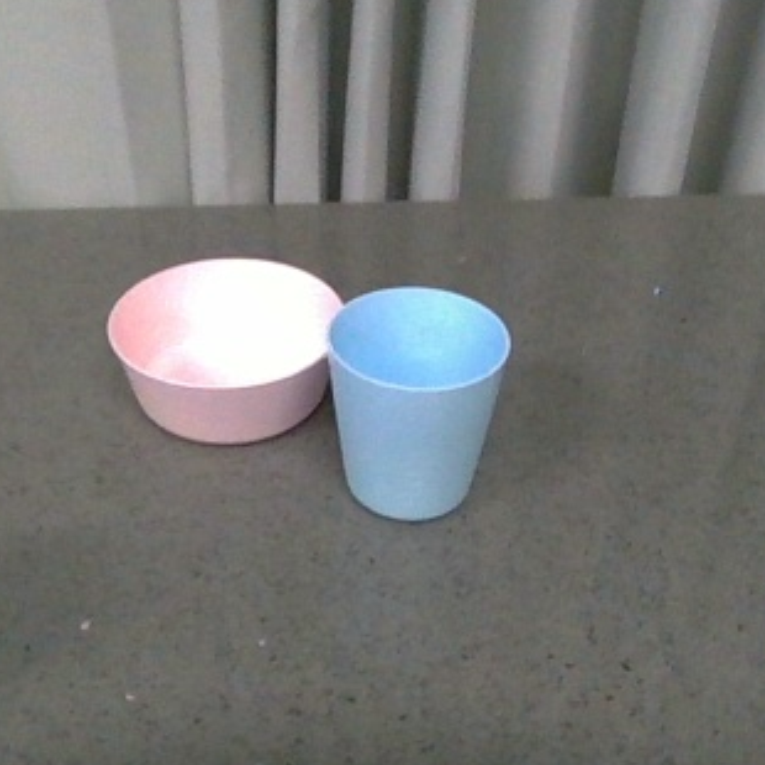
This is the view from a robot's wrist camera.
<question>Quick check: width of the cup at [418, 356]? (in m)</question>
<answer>approx. 0.066 m</answer>
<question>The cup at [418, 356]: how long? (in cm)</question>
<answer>approx. 10.4 cm</answer>
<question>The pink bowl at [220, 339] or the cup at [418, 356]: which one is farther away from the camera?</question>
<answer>the pink bowl</answer>
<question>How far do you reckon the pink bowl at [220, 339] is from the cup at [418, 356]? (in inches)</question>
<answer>approx. 5.3 in</answer>
